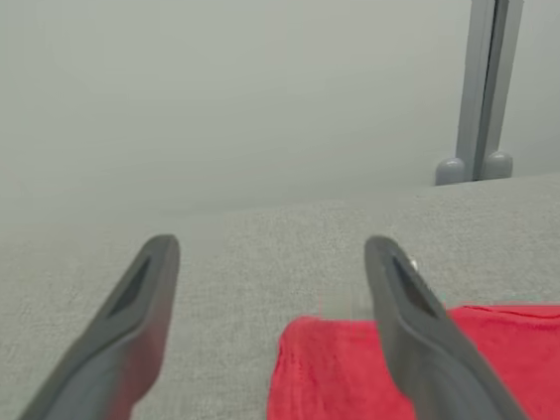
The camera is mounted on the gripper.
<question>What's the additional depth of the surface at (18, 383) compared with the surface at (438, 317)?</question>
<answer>Approx. 0.177 m</answer>
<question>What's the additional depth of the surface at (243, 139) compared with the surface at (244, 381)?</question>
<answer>Approx. 0.431 m</answer>
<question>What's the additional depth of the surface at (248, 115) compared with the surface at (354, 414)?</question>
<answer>Approx. 0.449 m</answer>
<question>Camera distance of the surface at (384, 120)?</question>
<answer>Approx. 0.658 m</answer>
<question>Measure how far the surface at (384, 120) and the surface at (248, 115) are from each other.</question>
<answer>Approx. 0.184 m</answer>
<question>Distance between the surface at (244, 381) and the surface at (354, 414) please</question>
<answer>Approx. 0.060 m</answer>
